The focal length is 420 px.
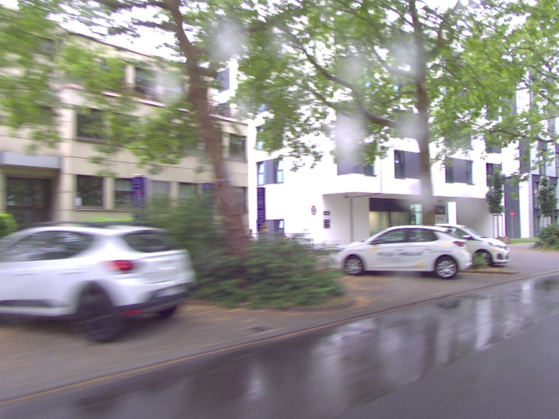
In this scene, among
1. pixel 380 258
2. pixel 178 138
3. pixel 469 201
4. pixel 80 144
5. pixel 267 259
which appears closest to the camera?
pixel 267 259

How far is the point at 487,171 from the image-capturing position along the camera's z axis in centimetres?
3846

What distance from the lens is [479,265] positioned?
1178 centimetres

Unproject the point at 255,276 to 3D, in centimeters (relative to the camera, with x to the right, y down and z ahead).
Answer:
(-47, 125, 803)

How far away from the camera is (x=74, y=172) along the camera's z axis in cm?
1724

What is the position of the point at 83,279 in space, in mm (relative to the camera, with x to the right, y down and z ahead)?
(-2644, 910, 5580)

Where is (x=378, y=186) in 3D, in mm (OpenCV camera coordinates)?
(7176, -1585, 30150)

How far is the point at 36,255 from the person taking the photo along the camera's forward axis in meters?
5.95

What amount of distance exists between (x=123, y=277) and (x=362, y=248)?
26.8 ft

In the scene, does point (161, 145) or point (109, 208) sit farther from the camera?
point (109, 208)

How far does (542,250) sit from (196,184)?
20.4m

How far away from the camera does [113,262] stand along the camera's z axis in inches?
216

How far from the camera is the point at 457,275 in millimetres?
11528

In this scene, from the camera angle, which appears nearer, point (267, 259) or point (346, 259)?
point (267, 259)

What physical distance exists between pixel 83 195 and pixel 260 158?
1650 cm

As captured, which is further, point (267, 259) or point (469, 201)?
point (469, 201)

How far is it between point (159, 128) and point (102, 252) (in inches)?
341

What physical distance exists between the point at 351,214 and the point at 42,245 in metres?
28.1

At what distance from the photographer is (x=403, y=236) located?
473 inches

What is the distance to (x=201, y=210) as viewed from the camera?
997cm

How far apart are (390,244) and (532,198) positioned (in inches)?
1511

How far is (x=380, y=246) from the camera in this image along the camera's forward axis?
39.7 ft

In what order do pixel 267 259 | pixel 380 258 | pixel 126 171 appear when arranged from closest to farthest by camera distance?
pixel 267 259
pixel 380 258
pixel 126 171
